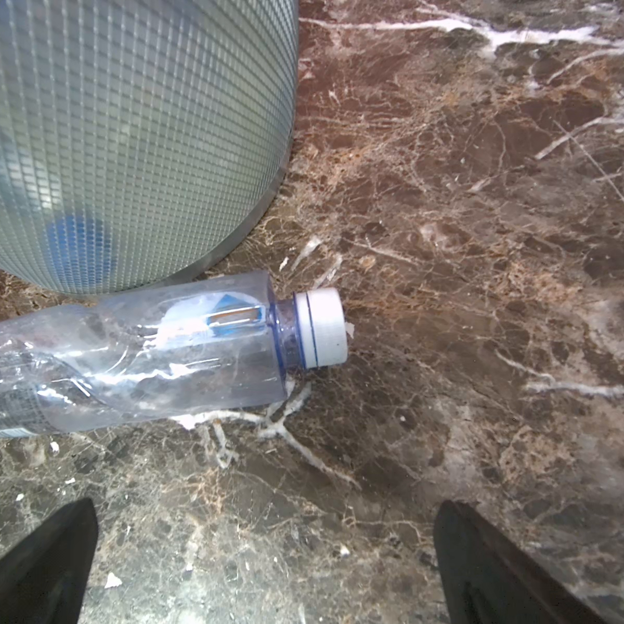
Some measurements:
Prompt: Which is smaller in the real world: the bottle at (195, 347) or the white cap at (316, 304)?
Response: white cap

Prompt: Holding the camera still, in which sideways direction must the bottle be moved to be centred in the image?
Response: right

Prompt: Which 3D move takes the white cap at (316, 304) to the bottle at (195, 347), stated as camera left/right, up/down and forward/back distances? Measure in inches.
Response: 1.9 to the left / 0.6 down / 0.2 back

